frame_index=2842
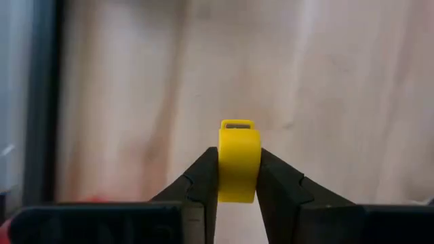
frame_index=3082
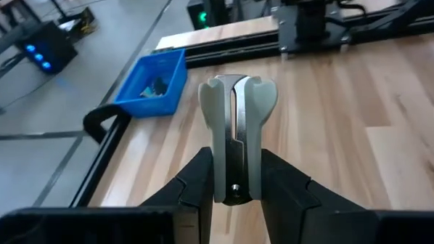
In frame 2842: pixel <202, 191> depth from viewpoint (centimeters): 7
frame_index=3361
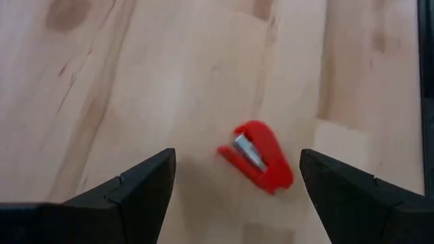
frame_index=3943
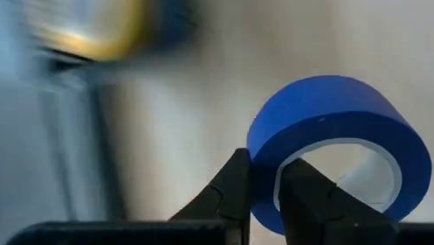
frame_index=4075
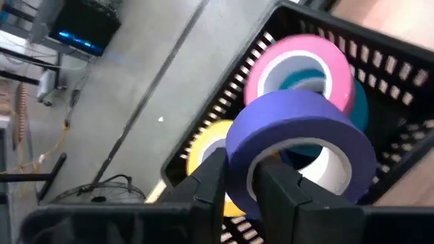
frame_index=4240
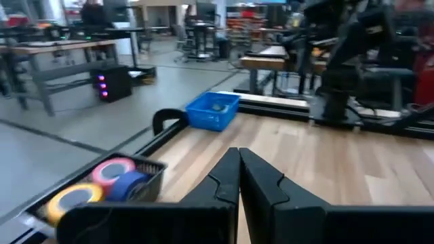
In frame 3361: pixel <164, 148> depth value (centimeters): 11
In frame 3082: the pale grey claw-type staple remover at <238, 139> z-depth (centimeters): 10
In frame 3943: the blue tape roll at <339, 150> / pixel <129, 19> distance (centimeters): 14
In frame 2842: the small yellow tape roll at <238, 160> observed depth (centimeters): 9
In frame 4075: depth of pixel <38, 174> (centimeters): 256
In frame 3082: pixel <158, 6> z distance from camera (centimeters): 364
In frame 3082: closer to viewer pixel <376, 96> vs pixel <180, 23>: pixel <376, 96>
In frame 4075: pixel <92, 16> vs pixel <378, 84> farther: pixel <92, 16>
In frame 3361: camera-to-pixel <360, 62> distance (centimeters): 17
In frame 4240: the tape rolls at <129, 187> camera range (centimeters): 30
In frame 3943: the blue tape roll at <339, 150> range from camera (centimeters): 16
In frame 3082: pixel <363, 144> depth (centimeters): 31
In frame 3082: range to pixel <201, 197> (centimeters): 7
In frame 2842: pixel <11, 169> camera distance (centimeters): 18
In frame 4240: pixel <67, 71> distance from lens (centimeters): 299
